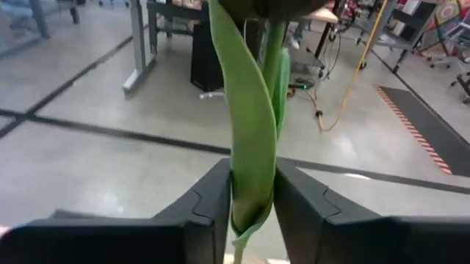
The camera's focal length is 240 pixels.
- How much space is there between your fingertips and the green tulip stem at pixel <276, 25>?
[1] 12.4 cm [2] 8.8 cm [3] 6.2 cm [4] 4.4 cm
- [3]
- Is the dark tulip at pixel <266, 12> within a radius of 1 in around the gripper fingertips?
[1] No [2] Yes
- [1]
